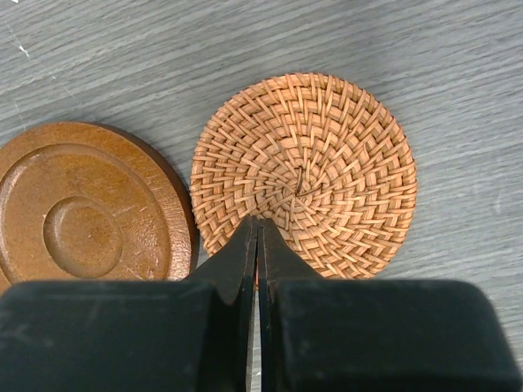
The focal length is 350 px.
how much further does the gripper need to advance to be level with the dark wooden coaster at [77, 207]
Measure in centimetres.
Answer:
1.2
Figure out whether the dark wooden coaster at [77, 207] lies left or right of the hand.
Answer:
left
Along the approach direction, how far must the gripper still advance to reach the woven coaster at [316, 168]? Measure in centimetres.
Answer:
1.4
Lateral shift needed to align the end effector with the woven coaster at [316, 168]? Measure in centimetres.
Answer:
2.4 to the right
